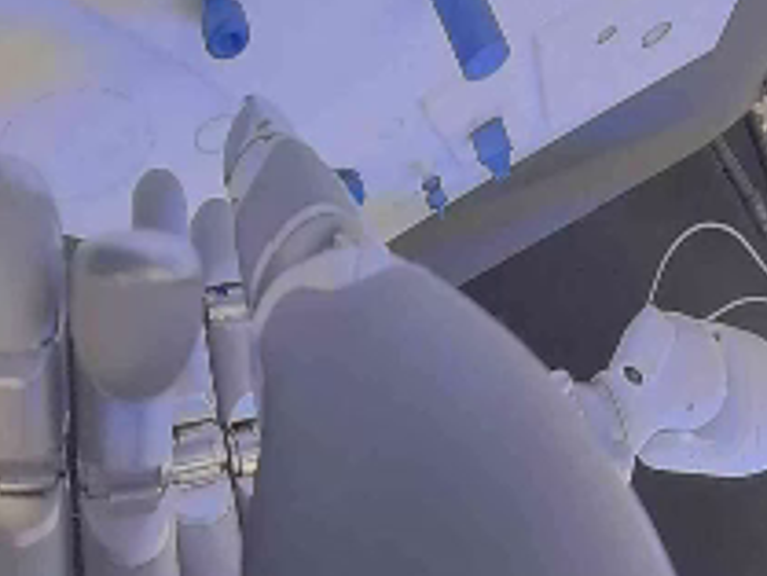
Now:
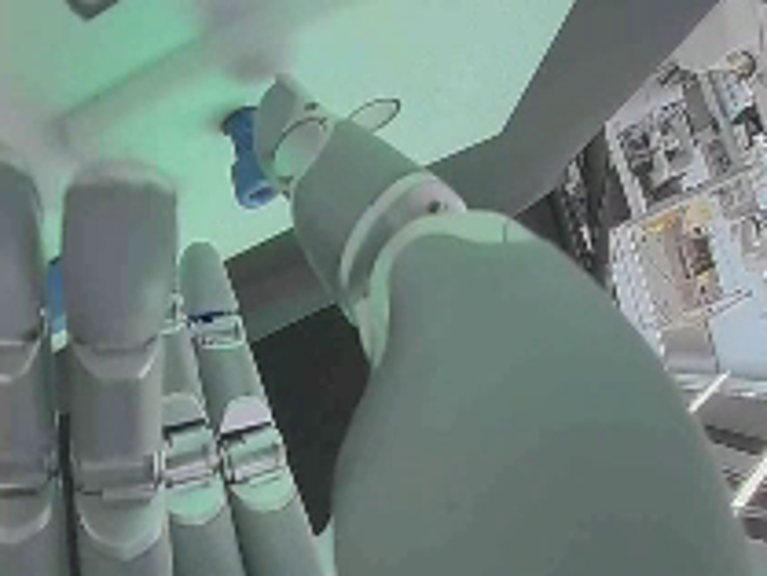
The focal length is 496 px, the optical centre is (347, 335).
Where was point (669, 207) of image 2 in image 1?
out of view
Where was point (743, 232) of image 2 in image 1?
out of view
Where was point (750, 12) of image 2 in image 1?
out of view
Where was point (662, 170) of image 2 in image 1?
out of view
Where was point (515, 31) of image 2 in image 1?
out of view
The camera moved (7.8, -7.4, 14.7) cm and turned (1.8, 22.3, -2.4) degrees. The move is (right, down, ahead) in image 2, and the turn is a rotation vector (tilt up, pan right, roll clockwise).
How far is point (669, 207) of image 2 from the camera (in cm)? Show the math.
In image 1: out of view, so can't triangulate
Estimated depth ≈ 254.4 cm
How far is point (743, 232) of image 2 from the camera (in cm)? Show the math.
In image 1: out of view, so can't triangulate
Estimated depth ≈ 268.2 cm
